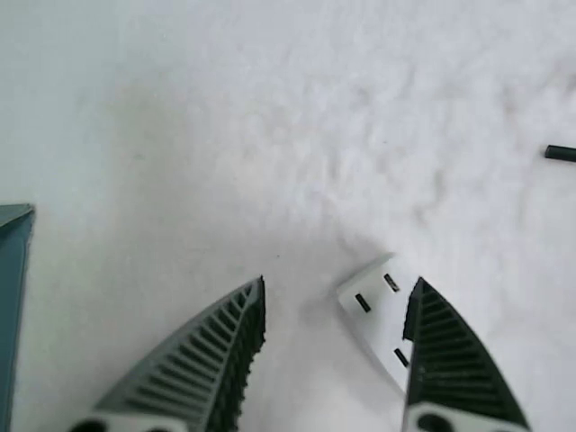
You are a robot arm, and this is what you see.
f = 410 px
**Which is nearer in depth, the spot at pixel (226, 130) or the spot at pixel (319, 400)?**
the spot at pixel (319, 400)

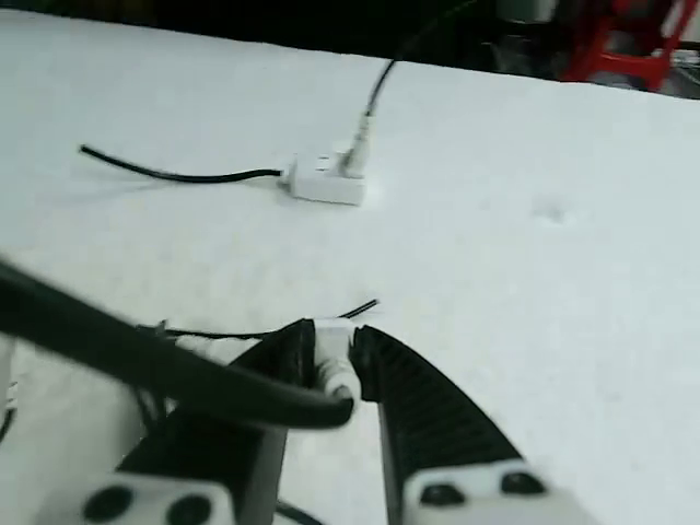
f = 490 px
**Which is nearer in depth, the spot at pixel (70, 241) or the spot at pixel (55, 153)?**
the spot at pixel (70, 241)

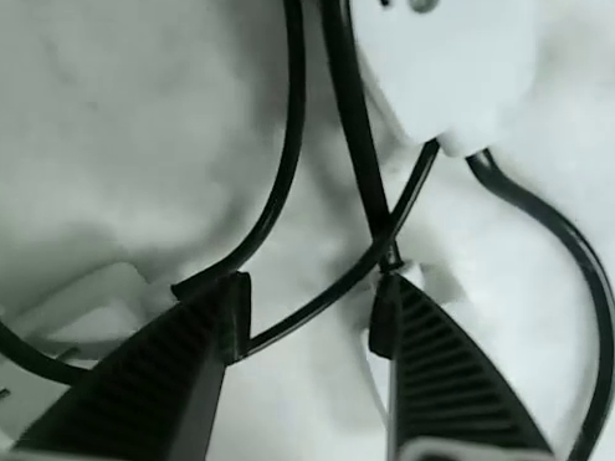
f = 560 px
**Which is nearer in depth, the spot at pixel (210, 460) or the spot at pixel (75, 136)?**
the spot at pixel (75, 136)

